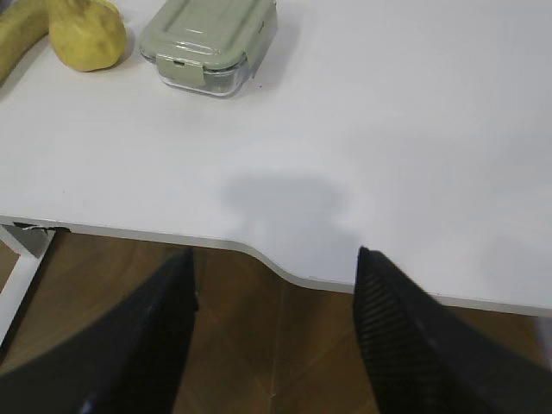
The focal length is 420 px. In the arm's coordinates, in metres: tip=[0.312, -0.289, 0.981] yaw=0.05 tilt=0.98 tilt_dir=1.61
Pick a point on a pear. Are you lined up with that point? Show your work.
Pear: at (87, 29)
Where the gripper would land, going straight down: (267, 380)
Error right in the image ≈ -0.169 m
Error up in the image ≈ 0.304 m
Image right, in the arm's axes = (cos(yaw), sin(yaw)) = (cos(0.05), sin(0.05)) = (0.999, 0.050)
Image up, in the arm's axes = (-sin(yaw), cos(yaw)) = (-0.050, 0.999)
Move = error right · image right + error up · image up = -0.169 · (0.999, 0.050) + 0.304 · (-0.050, 0.999) = (-0.184, 0.295) m
Target = tip + move = (0.312, -0.289) + (-0.184, 0.295) = (0.128, 0.006) m
Distance to move = √((-0.184)² + 0.295²) = 0.348 m
Lined up (within 0.02 m)? 0.348 ≥ 0.02, so no
